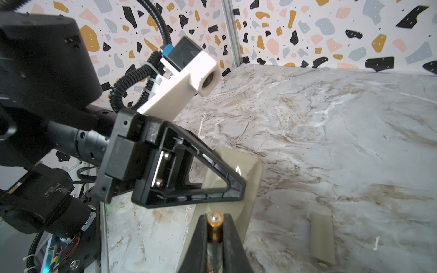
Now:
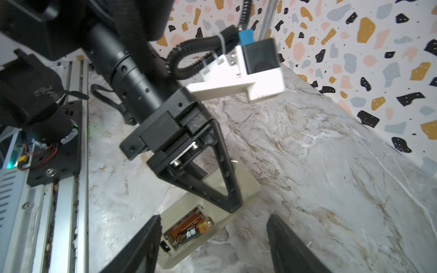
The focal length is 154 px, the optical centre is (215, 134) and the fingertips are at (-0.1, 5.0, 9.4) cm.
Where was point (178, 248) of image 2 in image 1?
out of view
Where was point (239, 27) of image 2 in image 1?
[161, 49]
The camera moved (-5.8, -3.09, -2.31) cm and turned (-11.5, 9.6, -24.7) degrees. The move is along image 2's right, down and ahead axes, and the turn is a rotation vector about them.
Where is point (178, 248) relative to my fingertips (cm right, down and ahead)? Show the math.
Same point in image 1: out of view, so can't triangulate
Estimated depth ≈ 15.7 cm
Right of the camera ≈ -3.7 cm
Down from the camera ≈ 10.9 cm
Offset = (right, down, depth) − fingertips = (-3.7, 10.9, 15.7) − (-0.1, 5.0, 9.4) = (-3.6, 5.9, 6.3) cm
Between the fingers? no
